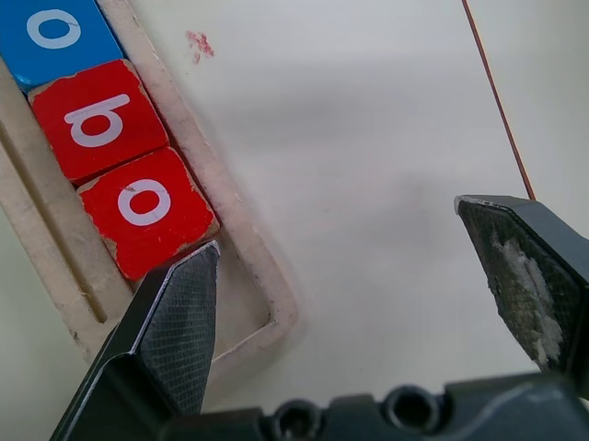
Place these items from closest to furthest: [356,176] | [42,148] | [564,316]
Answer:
[564,316] < [42,148] < [356,176]

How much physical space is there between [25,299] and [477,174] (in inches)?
6.55

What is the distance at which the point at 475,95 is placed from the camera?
6.35 inches

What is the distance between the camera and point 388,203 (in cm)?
13.8

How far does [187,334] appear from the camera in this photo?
7.8cm

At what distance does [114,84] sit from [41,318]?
0.070 metres

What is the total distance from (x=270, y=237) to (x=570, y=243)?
80mm

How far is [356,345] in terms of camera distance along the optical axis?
124mm

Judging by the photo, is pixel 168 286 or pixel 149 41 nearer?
pixel 168 286

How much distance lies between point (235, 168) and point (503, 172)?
4.62 inches

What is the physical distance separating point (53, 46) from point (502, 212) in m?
0.128

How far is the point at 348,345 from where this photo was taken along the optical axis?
0.123 metres

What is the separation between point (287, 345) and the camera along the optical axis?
115 mm

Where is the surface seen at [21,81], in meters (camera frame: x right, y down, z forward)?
(-0.075, -0.039, 0.101)

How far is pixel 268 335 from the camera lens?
111mm

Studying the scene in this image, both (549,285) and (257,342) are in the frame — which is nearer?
(549,285)

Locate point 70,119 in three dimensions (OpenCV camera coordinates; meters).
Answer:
(-0.062, -0.029, 0.102)

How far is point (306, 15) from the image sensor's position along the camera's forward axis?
0.475 feet

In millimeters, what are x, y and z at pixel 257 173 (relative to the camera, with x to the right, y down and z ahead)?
(-11, -16, 124)

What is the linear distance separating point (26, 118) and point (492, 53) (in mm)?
189

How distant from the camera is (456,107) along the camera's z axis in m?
0.156

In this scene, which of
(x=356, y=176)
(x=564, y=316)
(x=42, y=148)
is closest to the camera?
(x=564, y=316)

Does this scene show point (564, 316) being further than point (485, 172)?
No
